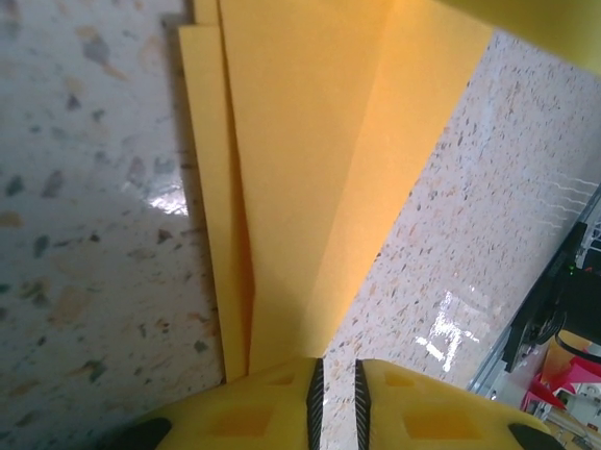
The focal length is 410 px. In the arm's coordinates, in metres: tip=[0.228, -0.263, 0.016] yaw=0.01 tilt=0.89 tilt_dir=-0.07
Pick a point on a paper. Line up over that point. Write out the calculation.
Paper: at (350, 70)
Going straight down, the gripper lands at: (311, 359)
Gap right in the image ≈ 0.012 m
Gap up in the image ≈ 0.064 m
Image right, in the arm's axes = (cos(yaw), sin(yaw)) = (cos(0.01), sin(0.01)) = (1.000, 0.010)
Image up, in the arm's axes = (-sin(yaw), cos(yaw)) = (-0.010, 1.000)
Move = gap right × image right + gap up × image up = 0.012 × (1.000, 0.010) + 0.064 × (-0.010, 1.000) = (0.011, 0.064) m
Target = tip + move = (0.228, -0.263) + (0.011, 0.064) = (0.239, -0.199) m
Length of the move = √(0.011² + 0.064²) = 0.065 m
Lined up before the move (within 0.02 m)? 0.065 ≥ 0.02, so no
